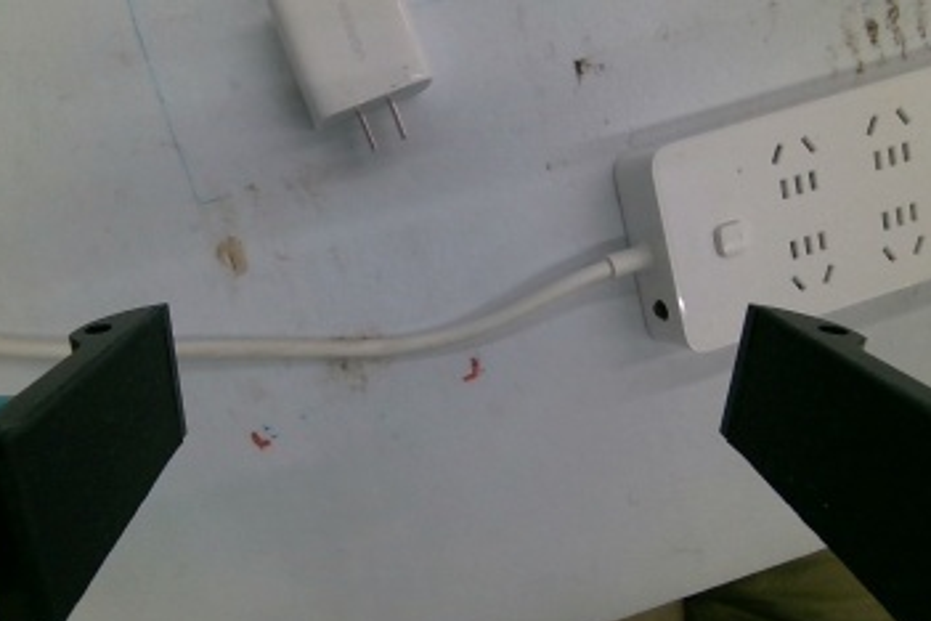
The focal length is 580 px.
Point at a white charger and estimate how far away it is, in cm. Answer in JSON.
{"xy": [351, 43], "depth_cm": 20.7}
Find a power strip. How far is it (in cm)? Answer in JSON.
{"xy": [791, 208], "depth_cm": 23.0}
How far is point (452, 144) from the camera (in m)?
0.24
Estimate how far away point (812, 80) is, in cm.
25.3
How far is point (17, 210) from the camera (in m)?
0.22
